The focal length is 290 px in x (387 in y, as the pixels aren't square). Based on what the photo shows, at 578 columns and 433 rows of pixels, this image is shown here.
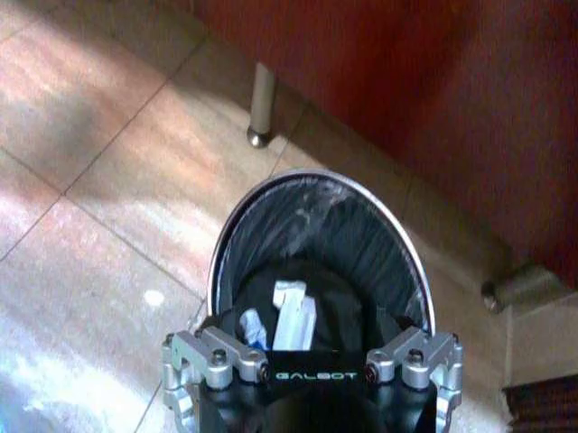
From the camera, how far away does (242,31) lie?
0.487 metres

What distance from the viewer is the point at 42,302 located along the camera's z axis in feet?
1.603

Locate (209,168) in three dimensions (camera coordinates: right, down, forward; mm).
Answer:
(-182, -89, 655)

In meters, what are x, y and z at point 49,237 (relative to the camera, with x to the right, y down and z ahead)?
(-0.438, 0.022, 0.526)

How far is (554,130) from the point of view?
0.370 m

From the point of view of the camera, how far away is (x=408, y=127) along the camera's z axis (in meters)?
0.454

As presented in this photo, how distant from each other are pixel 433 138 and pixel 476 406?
432 mm

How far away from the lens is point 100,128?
0.621m

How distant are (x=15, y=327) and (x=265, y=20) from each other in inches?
21.31

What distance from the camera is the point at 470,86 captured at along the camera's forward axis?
381 mm

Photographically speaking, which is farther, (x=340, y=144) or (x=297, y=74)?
(x=340, y=144)

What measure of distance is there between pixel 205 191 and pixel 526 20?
554 millimetres

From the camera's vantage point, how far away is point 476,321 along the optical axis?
2.153 ft

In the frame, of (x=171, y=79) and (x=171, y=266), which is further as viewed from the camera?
(x=171, y=79)

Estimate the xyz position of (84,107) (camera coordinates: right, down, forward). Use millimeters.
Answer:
(-448, -185, 630)

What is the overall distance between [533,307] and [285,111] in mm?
642

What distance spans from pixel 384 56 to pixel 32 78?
728 mm

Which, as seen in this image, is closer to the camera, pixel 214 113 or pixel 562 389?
pixel 562 389

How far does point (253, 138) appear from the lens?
2.249 feet

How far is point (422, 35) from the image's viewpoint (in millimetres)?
372

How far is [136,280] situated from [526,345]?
78.5 centimetres
